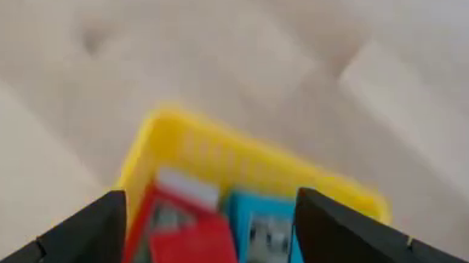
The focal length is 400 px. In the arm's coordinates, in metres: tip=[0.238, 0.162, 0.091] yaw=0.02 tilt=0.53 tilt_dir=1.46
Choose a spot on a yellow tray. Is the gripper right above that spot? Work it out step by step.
Yellow tray: at (209, 144)
Going straight down, the gripper lands at: (187, 206)
Offset right in the image ≈ 0.009 m
Offset up in the image ≈ 0.027 m
Image right, in the arm's axes = (cos(yaw), sin(yaw)) = (cos(0.02), sin(0.02)) = (1.000, 0.020)
Image up, in the arm's axes = (-sin(yaw), cos(yaw)) = (-0.020, 1.000)
Move = offset right * image right + offset up * image up = 0.009 * (1.000, 0.020) + 0.027 * (-0.020, 1.000) = (0.008, 0.027) m
Target = tip + move = (0.238, 0.162) + (0.008, 0.027) = (0.246, 0.189) m
Distance to move = sqrt(0.008^2 + 0.027^2) = 0.028 m
Lined up (within 0.02 m)? 0.028 >= 0.02, so no
